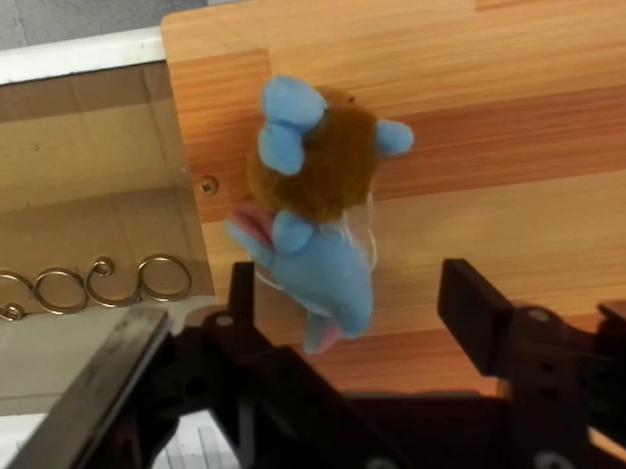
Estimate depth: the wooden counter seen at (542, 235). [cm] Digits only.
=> 19.3
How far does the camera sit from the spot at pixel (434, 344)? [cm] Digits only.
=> 21.0
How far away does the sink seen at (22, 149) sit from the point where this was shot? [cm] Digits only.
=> 28.0
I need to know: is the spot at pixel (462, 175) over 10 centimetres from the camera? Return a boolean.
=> true
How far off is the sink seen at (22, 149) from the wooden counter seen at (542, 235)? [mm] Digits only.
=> 285
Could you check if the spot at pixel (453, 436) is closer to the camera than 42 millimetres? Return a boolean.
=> false
